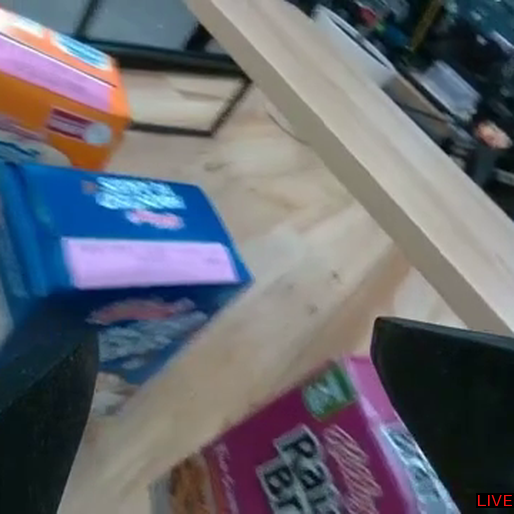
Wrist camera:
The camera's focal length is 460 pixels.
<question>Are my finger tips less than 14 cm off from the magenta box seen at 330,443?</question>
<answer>yes</answer>
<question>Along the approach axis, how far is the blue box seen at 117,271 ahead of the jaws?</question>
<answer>~1.7 cm</answer>
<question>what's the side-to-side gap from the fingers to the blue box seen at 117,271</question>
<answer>2.9 cm left</answer>
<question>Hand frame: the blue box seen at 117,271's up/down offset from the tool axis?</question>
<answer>1.1 cm up</answer>
